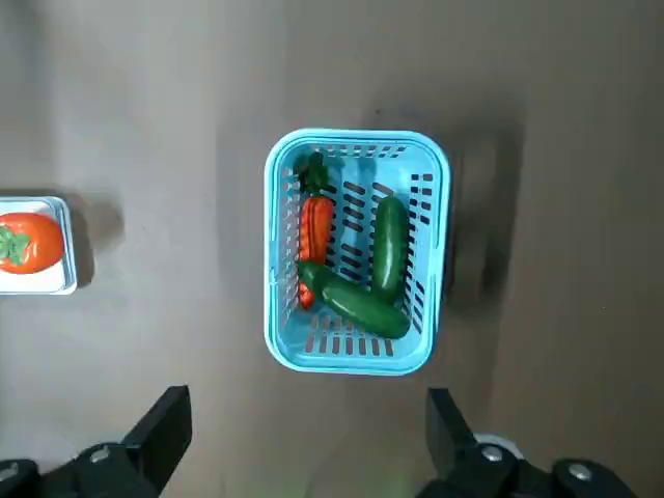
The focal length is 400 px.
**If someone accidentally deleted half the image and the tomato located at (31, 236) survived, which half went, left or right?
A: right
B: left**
A

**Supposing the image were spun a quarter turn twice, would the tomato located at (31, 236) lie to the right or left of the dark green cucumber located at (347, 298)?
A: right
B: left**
A

